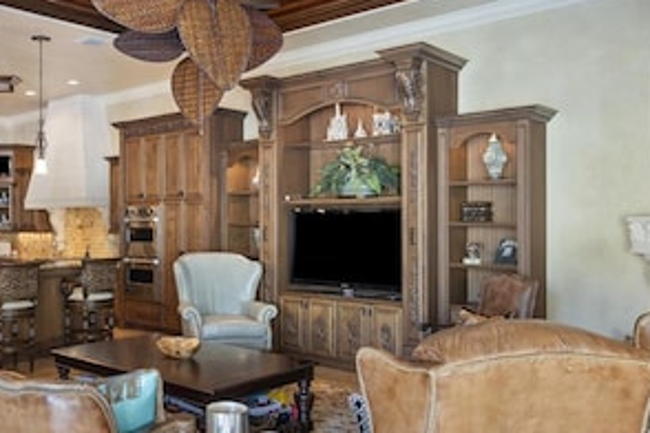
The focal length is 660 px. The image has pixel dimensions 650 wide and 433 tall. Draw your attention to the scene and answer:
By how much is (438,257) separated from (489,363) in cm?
379

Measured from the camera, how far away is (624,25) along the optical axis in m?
5.21

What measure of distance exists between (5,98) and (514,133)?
6900 millimetres

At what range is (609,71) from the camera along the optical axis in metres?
5.28

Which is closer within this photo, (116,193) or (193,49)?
(193,49)

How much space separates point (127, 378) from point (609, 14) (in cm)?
445

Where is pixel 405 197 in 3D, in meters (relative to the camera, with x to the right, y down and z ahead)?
(0.60, -0.15, 5.58)

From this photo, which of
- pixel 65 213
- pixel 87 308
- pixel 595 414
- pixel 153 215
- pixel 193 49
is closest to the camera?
pixel 595 414

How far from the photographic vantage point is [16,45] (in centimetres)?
607

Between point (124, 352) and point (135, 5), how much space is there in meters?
2.39

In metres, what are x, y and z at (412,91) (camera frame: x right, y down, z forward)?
(0.64, -0.99, 5.51)

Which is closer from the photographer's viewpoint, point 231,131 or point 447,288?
point 447,288

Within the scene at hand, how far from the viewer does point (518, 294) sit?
493 cm

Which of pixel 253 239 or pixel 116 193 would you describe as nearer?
pixel 253 239

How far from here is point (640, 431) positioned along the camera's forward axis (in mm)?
2058

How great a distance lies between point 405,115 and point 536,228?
131 centimetres

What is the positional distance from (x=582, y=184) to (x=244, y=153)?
128 inches

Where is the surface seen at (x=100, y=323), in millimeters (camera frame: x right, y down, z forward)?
(-2370, 1133, 6618)

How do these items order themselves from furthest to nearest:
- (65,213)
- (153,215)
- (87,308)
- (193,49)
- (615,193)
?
(65,213)
(153,215)
(87,308)
(615,193)
(193,49)

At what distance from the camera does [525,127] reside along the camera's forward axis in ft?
17.5

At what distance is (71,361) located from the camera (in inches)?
155

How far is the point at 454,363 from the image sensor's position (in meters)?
1.77

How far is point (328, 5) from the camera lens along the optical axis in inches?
223
